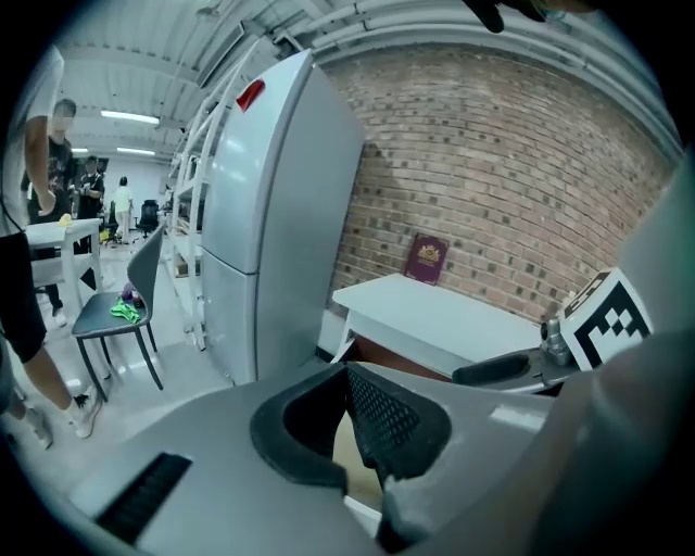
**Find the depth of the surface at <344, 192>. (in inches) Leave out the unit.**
31.5

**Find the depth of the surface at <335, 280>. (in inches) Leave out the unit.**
41.4

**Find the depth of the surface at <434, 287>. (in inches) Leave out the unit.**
28.6

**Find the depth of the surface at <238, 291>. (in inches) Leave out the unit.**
20.5

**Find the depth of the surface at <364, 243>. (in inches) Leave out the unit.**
36.4

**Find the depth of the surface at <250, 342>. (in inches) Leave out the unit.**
22.9

